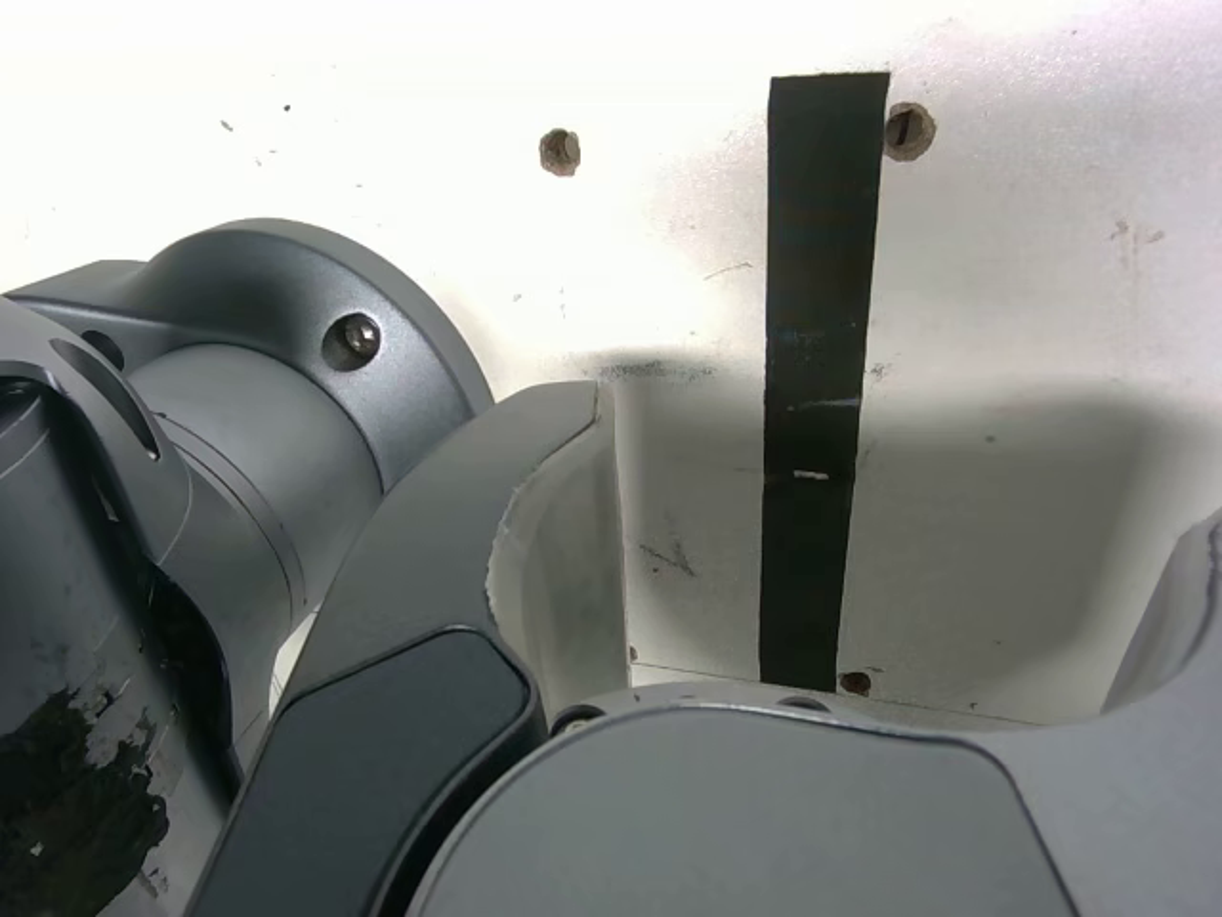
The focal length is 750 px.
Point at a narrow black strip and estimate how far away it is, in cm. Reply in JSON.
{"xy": [825, 119], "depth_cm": 13.1}
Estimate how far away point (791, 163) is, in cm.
13.6
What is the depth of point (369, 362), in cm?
16.4
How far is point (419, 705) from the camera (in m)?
0.07
